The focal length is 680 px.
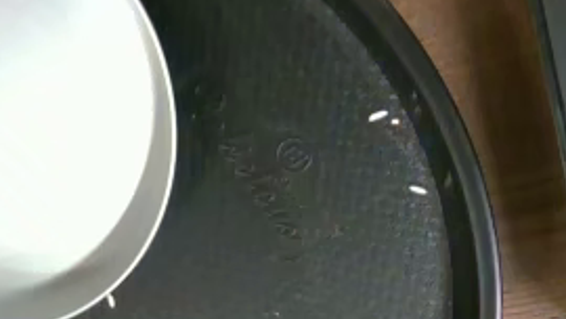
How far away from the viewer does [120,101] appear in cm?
28.0

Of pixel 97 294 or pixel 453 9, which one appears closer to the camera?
pixel 453 9

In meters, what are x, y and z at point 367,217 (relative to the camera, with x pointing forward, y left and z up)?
(0.268, -0.032, -0.023)

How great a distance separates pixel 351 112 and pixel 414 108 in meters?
0.023

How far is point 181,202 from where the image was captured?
28.3cm

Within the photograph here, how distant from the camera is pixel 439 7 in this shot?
256 millimetres

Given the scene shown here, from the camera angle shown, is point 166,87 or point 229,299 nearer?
point 166,87

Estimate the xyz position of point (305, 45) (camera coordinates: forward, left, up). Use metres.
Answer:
(0.263, -0.007, 0.042)

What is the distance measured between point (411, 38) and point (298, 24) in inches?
1.73

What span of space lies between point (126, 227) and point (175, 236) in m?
0.021

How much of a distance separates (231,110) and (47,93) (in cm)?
8.2

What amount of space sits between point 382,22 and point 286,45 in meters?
0.039

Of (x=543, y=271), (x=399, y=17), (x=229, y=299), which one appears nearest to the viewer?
(x=399, y=17)

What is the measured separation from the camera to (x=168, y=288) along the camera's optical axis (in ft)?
0.954

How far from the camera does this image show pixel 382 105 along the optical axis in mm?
261

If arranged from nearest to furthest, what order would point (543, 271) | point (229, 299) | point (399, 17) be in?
point (399, 17) < point (543, 271) < point (229, 299)

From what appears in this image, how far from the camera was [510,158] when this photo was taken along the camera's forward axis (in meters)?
0.259

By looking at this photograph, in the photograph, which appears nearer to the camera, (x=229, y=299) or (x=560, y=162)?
(x=560, y=162)

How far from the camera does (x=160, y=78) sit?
0.876ft

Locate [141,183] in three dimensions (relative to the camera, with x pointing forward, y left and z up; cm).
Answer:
(28.3, 6.0, -1.0)

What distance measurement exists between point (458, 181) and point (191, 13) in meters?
0.118

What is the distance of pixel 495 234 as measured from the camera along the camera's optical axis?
24.6 centimetres

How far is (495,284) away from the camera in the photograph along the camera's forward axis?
9.77 inches
